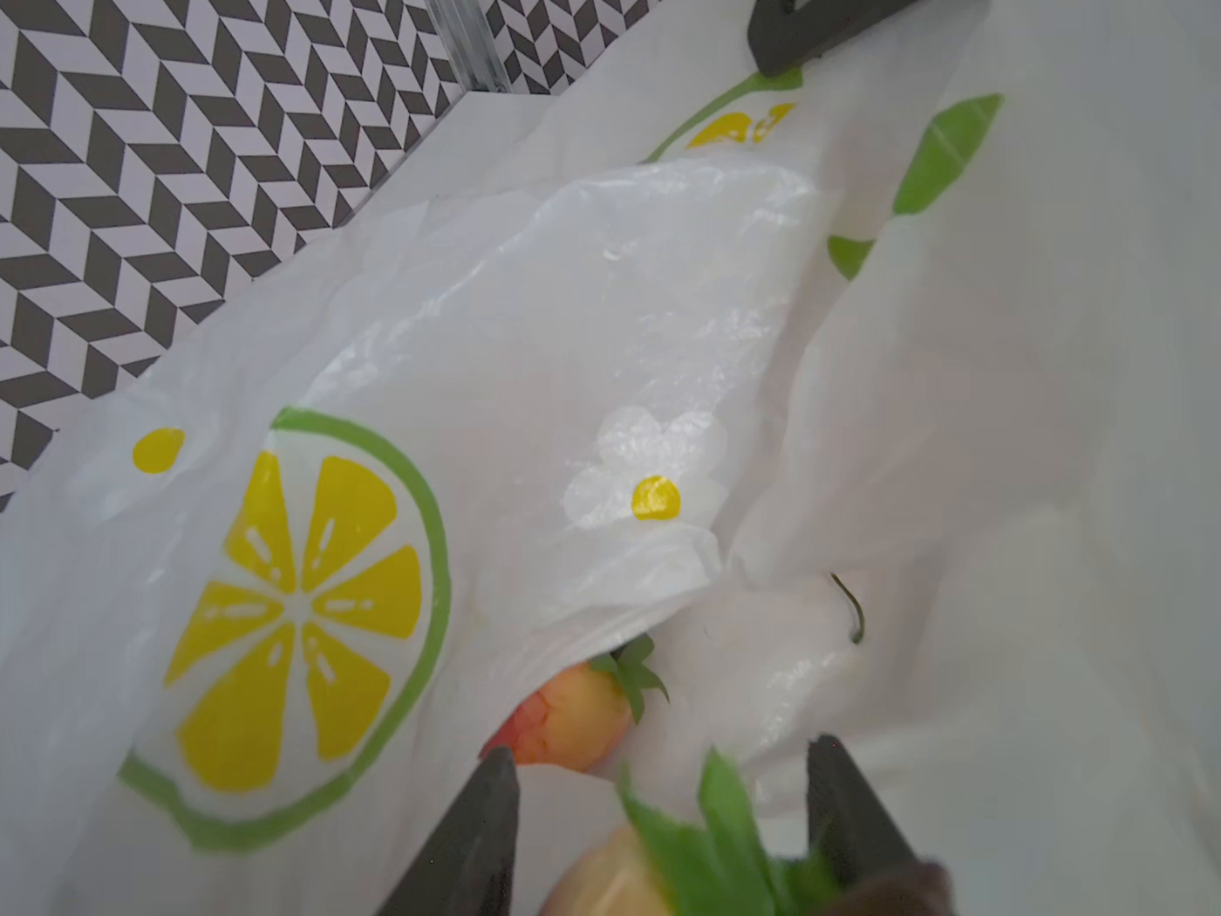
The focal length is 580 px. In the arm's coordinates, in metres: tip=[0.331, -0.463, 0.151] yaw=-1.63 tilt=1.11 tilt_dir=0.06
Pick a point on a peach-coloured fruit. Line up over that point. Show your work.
Peach-coloured fruit: at (608, 875)
Spot straight below the gripper: (641, 781)
Error right in the image ≈ -0.002 m
Error up in the image ≈ -0.012 m
Image right, in the arm's axes = (cos(yaw), sin(yaw)) = (cos(-1.63), sin(-1.63)) = (-0.059, -0.998)
Image up, in the arm's axes = (-sin(yaw), cos(yaw)) = (0.998, -0.059)
Move = error right × image right + error up × image up = -0.002 × (-0.059, -0.998) + (-0.012) × (0.998, -0.059) = (-0.012, 0.003) m
New position = tip + move = (0.331, -0.463) + (-0.012, 0.003) = (0.319, -0.460) m
Length of the move = √((-0.012)² + 0.003²) = 0.012 m
Lined up before the move (within 0.02 m)? 0.012 < 0.02, so yes
